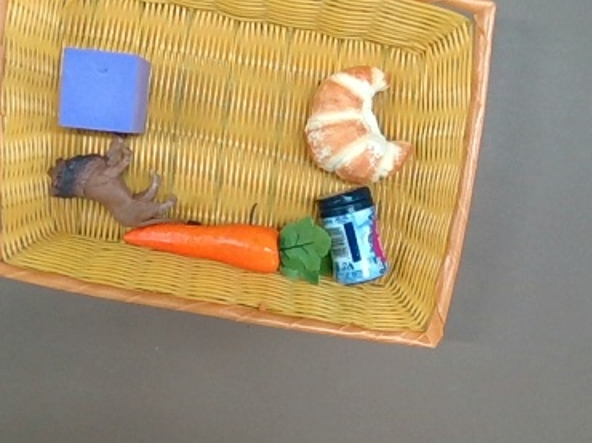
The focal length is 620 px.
[INFO] estimated 3D distance, the yellow basket located at column 232, row 55 to the spot at pixel column 260, row 55: 2.4 cm
[INFO] the yellow basket located at column 232, row 55 z distance from camera: 55.7 cm
[INFO] measured depth of the spot at pixel column 570, row 87: 57.0 cm
[INFO] the spot at pixel column 157, row 266 distance from viewpoint: 55.2 cm
[INFO] the spot at pixel column 368, row 319 distance from the spot at pixel column 229, row 154: 19.4 cm
